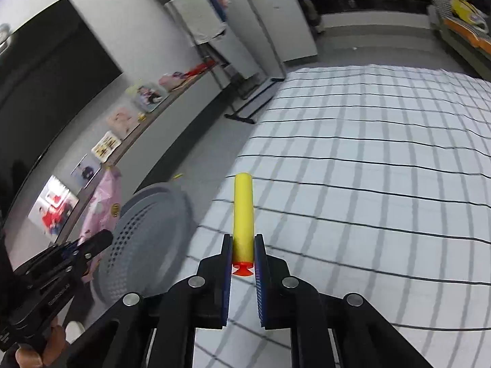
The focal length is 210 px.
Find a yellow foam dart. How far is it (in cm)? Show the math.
Location: (243, 210)
Edges: (233, 224), (254, 224)
Size in pixels = 254 - 233 = 21 px
Physical size ~ 1.3 cm
Distance = focal length * physical size / size in pixels = 210 * 1.3 / 21 = 13.0 cm
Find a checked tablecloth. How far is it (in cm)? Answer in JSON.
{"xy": [376, 183], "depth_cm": 21.3}
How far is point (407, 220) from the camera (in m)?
0.170
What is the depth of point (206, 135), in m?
1.457
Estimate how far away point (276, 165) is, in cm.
30.5
